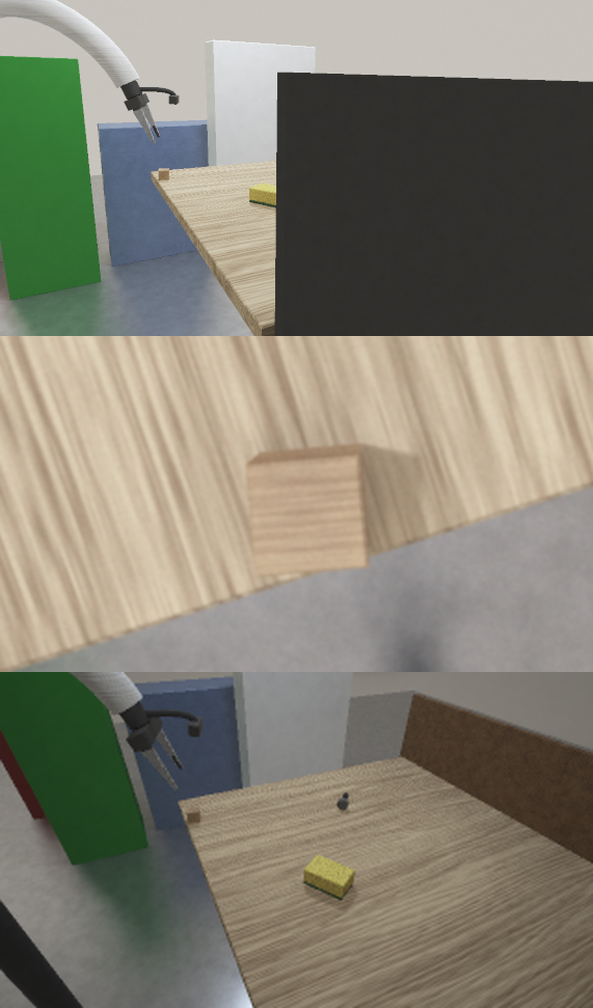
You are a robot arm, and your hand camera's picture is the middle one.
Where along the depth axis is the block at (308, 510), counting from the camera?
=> 7.9 inches.
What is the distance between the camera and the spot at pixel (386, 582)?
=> 47.4 inches.
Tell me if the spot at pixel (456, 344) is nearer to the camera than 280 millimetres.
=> Yes.
